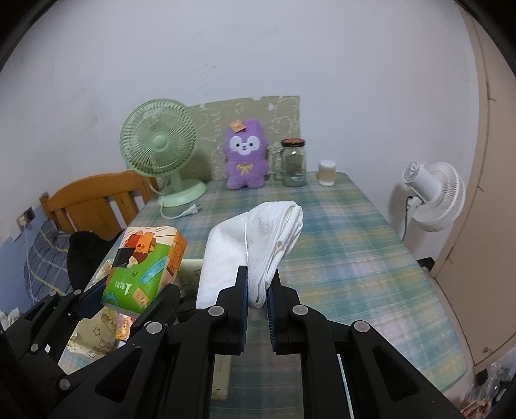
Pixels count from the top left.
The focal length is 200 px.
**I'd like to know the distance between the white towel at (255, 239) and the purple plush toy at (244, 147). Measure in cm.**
50.7 cm.

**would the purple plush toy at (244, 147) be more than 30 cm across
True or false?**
False.

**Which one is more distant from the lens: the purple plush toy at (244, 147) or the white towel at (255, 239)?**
The purple plush toy.

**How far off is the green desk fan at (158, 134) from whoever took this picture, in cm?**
42.1 cm.

